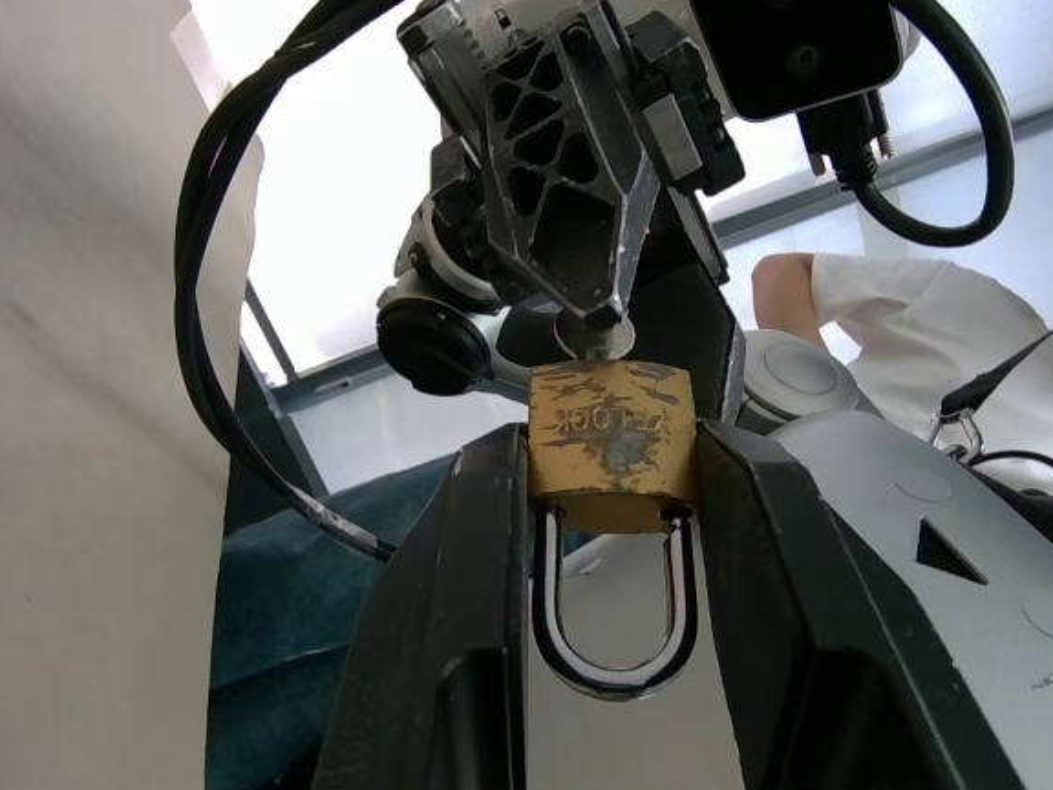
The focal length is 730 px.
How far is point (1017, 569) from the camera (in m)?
0.24
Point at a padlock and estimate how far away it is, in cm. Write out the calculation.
Pixel: (613, 425)
Endpoints: (611, 362), (617, 698)
Size in pixels = √((617 − 611)² + (698 − 362)²) = 336 px
True size ≈ 4.3 cm
Depth = focal length × true size ÷ size in pixels = 730 × 4.3 ÷ 336 = 9.3 cm
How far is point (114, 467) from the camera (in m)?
0.23
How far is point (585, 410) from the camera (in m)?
0.10
